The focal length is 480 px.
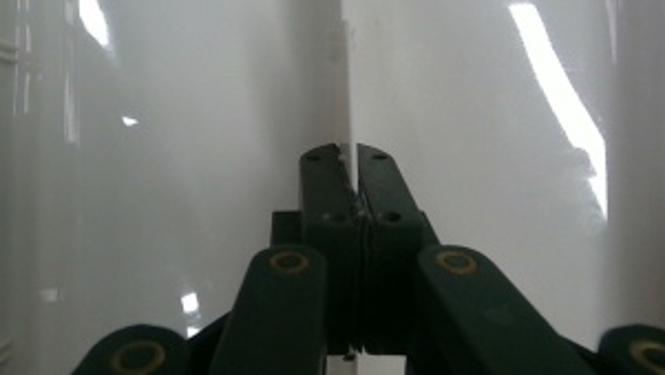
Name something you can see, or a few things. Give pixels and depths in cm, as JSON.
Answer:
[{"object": "glossy white lid", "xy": [109, 113], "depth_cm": 17.5}]

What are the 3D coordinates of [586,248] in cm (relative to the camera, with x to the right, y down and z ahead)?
(9.4, 2.2, 18.7)

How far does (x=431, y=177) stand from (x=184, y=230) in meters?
0.095

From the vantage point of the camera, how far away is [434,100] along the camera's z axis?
183 millimetres

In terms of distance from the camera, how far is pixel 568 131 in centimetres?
18.5

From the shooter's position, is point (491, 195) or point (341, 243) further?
point (491, 195)

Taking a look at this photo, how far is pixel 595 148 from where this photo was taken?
18.5cm

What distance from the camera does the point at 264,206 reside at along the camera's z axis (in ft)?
0.587

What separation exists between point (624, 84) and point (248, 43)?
0.142 m

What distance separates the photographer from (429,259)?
0.079 m

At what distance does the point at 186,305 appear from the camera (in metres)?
0.178

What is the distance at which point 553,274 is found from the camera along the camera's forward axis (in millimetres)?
185

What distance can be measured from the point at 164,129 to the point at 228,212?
0.131ft

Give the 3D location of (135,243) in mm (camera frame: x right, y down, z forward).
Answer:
(-74, 21, 177)

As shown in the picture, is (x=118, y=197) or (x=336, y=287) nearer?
(x=336, y=287)

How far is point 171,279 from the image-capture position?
178 millimetres

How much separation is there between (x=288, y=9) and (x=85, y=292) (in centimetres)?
13.1
